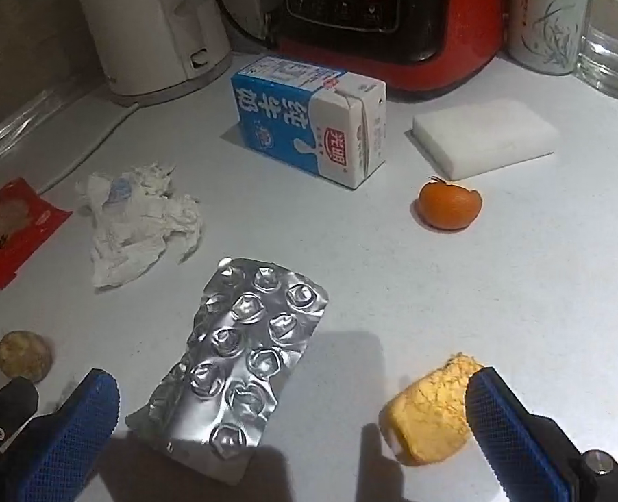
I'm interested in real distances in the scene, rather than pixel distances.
the point at x=399, y=179 ↔ the point at x=275, y=340 distance: 14.5 cm
the point at x=461, y=372 distance from viewpoint: 17.9 cm
farther target (the point at x=399, y=179, the point at x=247, y=455): the point at x=399, y=179
closer: the point at x=192, y=279 or the point at x=275, y=340: the point at x=275, y=340
